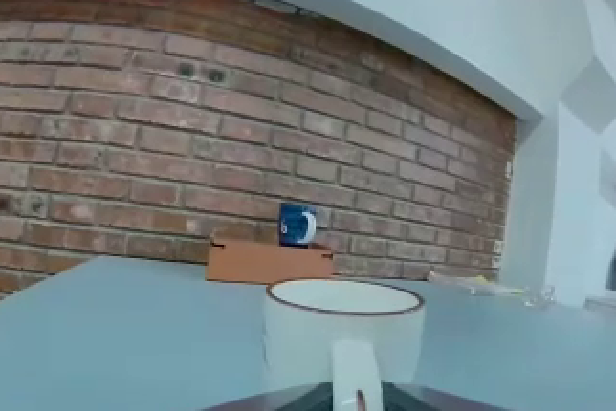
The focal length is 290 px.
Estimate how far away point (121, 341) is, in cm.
21.8
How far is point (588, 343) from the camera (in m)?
0.387
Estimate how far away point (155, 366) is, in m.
0.197
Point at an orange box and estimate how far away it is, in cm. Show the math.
Position in the image: (247, 262)
Edges: (209, 259), (331, 267)
Size in pixels = √((331 - 209)² + (267 - 259)²) = 122 px
True size ≈ 23.2 cm
Depth = focal length · true size / size in pixels = 290 · 23.2 / 122 = 55.1 cm
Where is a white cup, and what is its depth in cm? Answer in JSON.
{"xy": [349, 333], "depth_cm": 11.2}
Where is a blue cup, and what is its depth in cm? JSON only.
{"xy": [297, 220], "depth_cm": 55.0}
